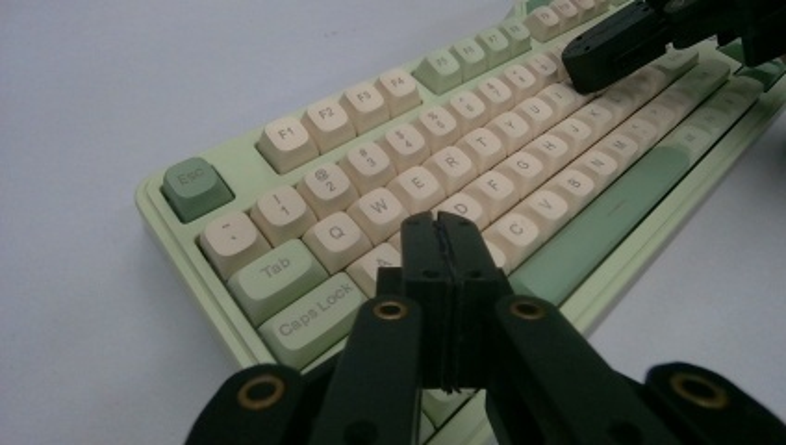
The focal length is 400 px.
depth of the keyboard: 7 inches.
